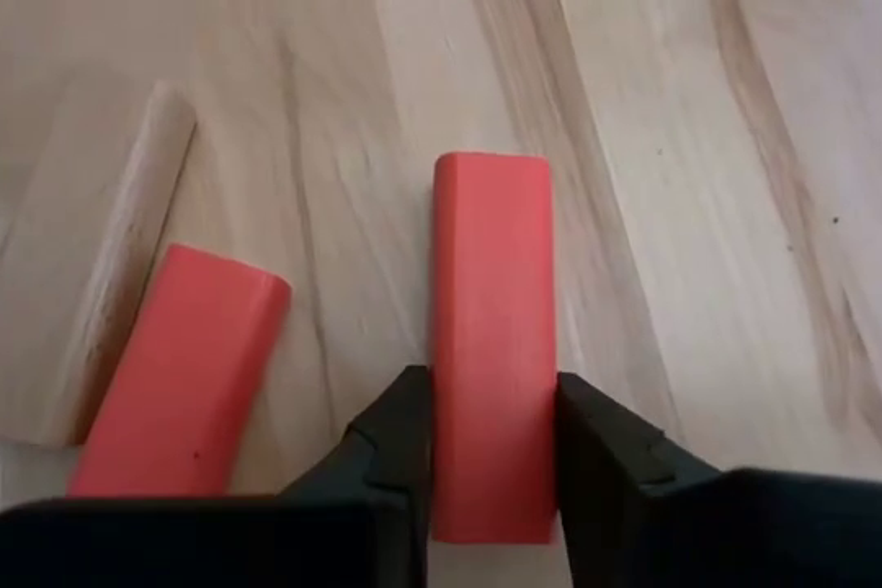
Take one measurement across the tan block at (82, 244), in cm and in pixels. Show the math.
Real span ≈ 6.7 cm
Endpoints: (6, 438), (139, 102)
Span in pixels = √((139 - 6)² + (438 - 102)²) = 361 px
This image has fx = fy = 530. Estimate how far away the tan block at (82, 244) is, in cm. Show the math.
Distance = focal length × real span / span in pixels = 530 × 6.7 / 361 = 9.8 cm
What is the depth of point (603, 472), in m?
0.072
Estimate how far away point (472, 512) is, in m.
0.085
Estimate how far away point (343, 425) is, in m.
0.104
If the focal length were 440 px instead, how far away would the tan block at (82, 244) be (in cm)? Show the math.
Distance = focal length × real span / span in pixels = 440 × 6.7 / 361 = 8.2 cm
